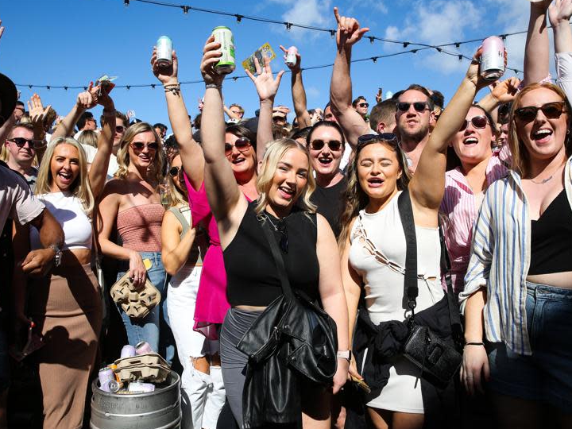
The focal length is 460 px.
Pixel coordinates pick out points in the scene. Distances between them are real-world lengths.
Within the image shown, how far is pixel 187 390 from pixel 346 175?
2.14 metres

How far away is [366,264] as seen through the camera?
2715 mm

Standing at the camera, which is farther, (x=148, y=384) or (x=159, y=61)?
(x=148, y=384)

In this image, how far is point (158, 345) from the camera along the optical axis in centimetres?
437

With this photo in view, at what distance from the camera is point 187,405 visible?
3731 millimetres

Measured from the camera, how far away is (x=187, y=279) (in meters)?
3.92

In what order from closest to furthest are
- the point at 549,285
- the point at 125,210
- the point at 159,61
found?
the point at 549,285
the point at 159,61
the point at 125,210

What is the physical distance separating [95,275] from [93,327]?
1.51 feet

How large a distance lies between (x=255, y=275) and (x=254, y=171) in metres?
1.51

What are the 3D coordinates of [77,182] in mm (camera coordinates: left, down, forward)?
(1747, -271, 3897)

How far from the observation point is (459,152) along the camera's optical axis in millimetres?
3357

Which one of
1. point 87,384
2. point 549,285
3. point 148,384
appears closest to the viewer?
point 549,285

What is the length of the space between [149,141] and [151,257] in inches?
45.2

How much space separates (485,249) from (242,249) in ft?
4.40

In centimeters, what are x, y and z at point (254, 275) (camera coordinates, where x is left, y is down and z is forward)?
(17, 33, 254)

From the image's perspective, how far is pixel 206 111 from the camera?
2.46 m

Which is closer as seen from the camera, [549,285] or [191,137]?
[549,285]

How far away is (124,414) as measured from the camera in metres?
3.00

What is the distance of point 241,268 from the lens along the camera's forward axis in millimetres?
2550

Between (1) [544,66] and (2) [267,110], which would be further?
(2) [267,110]

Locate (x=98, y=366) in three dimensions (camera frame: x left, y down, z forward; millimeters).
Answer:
(1615, 1307, 4025)

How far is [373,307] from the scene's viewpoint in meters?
2.74

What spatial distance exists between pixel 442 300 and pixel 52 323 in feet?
9.02
